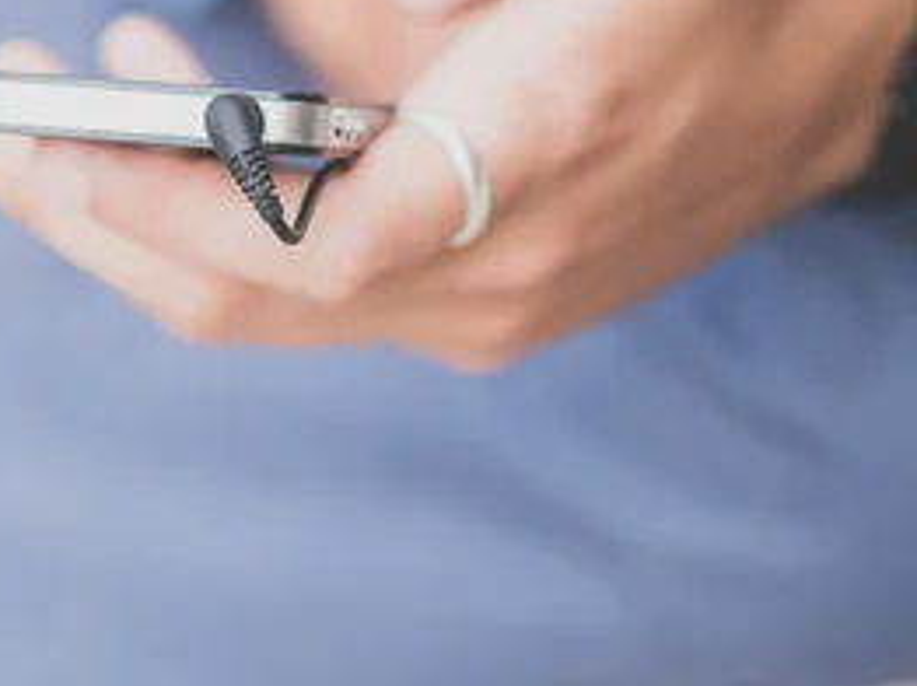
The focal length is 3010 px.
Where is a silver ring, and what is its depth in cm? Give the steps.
Pixel: (463, 173)
Endpoints: (435, 113), (481, 232)
Size in the image = √((481 − 435)² + (232 − 113)²) = 128 px
True size ≈ 1.9 cm
Distance = focal length × true size ÷ size in the image = 3010 × 1.9 ÷ 128 = 44.7 cm
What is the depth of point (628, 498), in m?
0.546
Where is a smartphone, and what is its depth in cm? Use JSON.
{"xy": [159, 113], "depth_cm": 39.7}
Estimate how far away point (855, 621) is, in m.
0.556
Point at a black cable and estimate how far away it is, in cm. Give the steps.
Pixel: (253, 162)
Endpoints: (215, 96), (306, 232)
Size in the image = √((306 − 215)² + (232 − 96)²) = 164 px
True size ≈ 2.1 cm
Distance = focal length × true size ÷ size in the image = 3010 × 2.1 ÷ 164 = 38.5 cm
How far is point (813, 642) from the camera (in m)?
0.562
